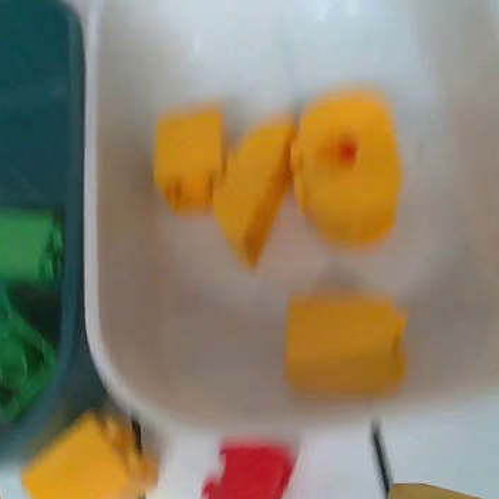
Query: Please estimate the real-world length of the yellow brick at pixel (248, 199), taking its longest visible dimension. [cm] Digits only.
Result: 6.1
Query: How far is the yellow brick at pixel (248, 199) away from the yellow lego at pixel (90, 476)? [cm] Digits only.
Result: 13.0
